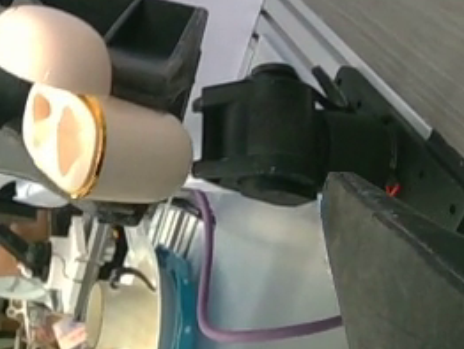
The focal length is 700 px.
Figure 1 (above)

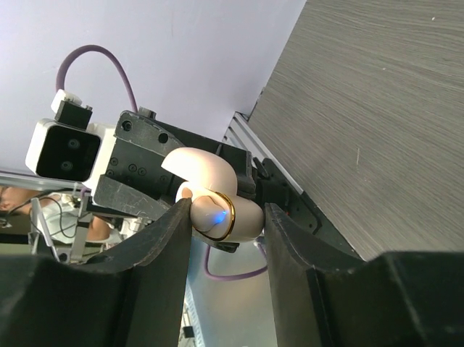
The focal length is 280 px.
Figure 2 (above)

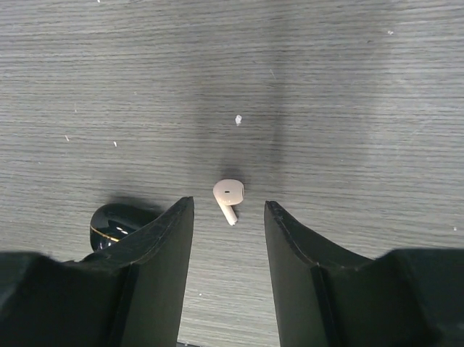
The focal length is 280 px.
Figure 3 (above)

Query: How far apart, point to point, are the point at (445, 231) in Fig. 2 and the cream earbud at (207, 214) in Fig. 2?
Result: I get 28.4 centimetres.
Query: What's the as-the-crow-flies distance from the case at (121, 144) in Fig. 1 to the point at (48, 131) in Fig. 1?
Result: That's roughly 2.0 centimetres.
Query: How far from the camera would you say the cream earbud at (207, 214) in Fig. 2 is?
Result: Close to 13.4 centimetres.
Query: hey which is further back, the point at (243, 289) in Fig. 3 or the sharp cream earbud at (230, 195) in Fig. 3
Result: The more distant is the point at (243, 289) in Fig. 3.
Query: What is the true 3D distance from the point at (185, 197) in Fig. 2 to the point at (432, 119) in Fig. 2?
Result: 31.4 centimetres
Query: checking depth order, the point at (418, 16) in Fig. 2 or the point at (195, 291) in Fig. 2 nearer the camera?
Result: Should be the point at (418, 16) in Fig. 2.
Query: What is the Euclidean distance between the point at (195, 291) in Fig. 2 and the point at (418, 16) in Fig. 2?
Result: Somewhere around 74.0 centimetres.
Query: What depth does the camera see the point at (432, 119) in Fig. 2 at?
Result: Around 32.2 centimetres.
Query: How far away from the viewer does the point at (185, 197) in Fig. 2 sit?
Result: The camera is 15.3 centimetres from the point at (185, 197) in Fig. 2.
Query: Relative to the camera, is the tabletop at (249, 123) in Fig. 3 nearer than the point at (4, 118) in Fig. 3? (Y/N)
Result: Y.
